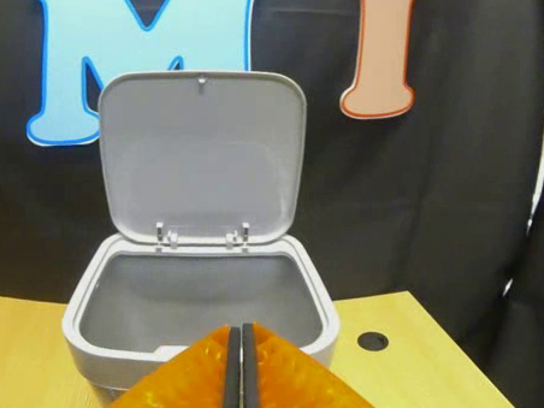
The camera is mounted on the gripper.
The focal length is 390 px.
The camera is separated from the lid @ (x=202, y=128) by 346 mm.
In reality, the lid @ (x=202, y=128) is 190 mm wide.
